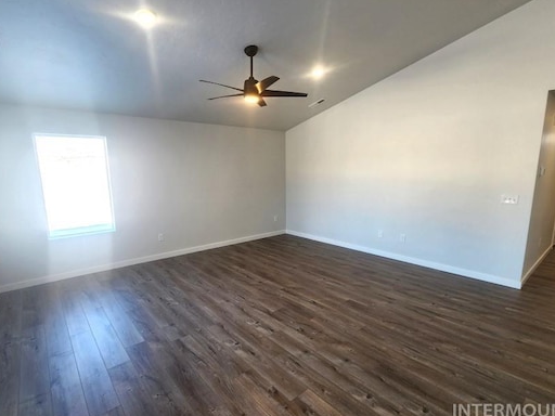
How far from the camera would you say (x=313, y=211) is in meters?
6.19

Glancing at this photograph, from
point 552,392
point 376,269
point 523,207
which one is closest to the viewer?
point 552,392

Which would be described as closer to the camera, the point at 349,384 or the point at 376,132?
the point at 349,384

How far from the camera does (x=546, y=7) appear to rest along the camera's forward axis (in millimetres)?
3278

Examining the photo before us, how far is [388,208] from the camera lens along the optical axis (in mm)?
4856

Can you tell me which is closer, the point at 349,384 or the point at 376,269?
the point at 349,384

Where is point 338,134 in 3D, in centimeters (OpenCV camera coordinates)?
(115, -138, 547)

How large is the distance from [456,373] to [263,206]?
4.84m

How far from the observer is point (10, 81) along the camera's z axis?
3039 millimetres

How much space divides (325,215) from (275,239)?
1264 mm

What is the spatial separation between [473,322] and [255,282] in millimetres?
2495

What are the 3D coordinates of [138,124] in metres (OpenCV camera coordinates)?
(-2.33, -1.38, 4.56)

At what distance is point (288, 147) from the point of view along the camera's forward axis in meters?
6.62

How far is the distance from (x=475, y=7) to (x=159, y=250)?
5.51 meters

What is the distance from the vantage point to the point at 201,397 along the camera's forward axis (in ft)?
6.05

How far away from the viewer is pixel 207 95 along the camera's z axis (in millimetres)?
4206

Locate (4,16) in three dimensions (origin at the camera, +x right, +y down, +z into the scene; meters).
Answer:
(-2.25, -1.57, 2.24)

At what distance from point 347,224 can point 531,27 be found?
350cm

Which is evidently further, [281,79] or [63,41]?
[281,79]

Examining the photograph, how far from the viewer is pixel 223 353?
2310 millimetres

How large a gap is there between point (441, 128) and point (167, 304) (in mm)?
4411

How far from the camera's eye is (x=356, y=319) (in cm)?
288

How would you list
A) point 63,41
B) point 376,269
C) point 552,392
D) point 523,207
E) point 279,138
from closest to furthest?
point 552,392 < point 63,41 < point 523,207 < point 376,269 < point 279,138
